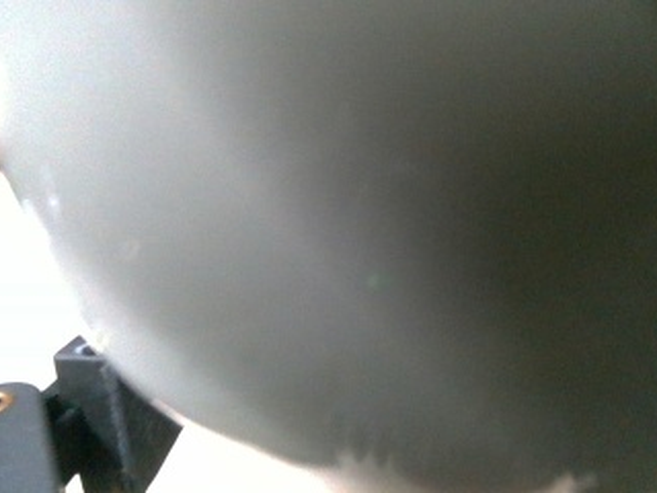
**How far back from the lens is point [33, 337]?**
0.236 m

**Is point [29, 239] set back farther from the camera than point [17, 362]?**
Yes

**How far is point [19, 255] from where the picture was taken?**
0.293 m

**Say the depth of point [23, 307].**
0.255 m

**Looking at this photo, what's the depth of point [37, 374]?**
0.217 m

